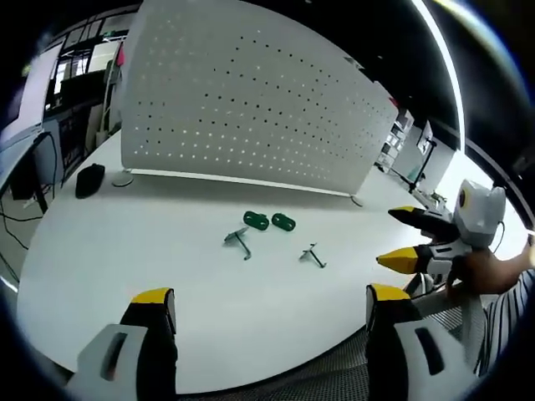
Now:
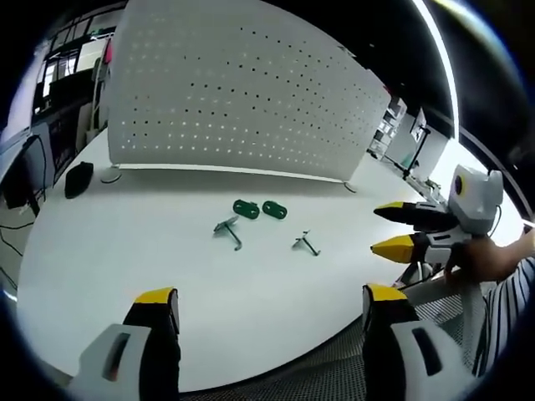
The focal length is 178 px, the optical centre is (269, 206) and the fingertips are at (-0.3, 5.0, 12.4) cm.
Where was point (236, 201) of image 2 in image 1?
[247, 212]
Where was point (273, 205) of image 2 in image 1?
[282, 217]
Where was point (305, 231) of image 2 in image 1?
[312, 244]
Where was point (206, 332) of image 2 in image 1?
[209, 338]
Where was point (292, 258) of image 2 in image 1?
[299, 270]
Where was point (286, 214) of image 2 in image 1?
[294, 226]
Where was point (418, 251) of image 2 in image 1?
[421, 262]
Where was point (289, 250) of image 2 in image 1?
[296, 262]
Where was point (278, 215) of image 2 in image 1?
[287, 227]
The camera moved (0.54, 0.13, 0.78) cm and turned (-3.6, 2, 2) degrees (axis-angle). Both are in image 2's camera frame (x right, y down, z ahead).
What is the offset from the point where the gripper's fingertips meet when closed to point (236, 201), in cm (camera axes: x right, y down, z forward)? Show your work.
In image 1: (247, 212)
Lens distortion: small
With the camera's turn undone = (247, 212) rotated by (3.6, -2, -2) degrees = (241, 202)
Parallax in x = 241 − 236 = 5 px, too small to triangulate
Depth ≈ 28.7 cm
Right of the camera ≈ -5.2 cm
Down from the camera ≈ -0.7 cm
From the fingertips = (right, down, depth) − fingertips = (-5.2, -0.7, 28.7) − (-0.3, 5.0, 12.4) = (-4.9, -5.7, 16.3) cm
Between the fingers? no
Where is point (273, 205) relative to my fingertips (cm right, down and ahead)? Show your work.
In image 1: (282, 217)
Lens distortion: small
With the camera's turn undone = (282, 217) rotated by (3.6, -2, -2) degrees = (276, 205)
Parallax in x = 276 − 273 = 3 px, too small to triangulate
Depth ≈ 31.0 cm
Right of the camera = (x − centre x) × depth ÷ focal length = (273 − 269) × 31.0 ÷ 178 = 0.7 cm
Down from the camera = (y − centre y) × depth ÷ focal length = (205 − 206) × 31.0 ÷ 178 = -0.2 cm
From the fingertips = (right, down, depth) − fingertips = (0.7, -0.2, 31.0) − (-0.3, 5.0, 12.4) = (1.0, -5.2, 18.6) cm
Between the fingers? no
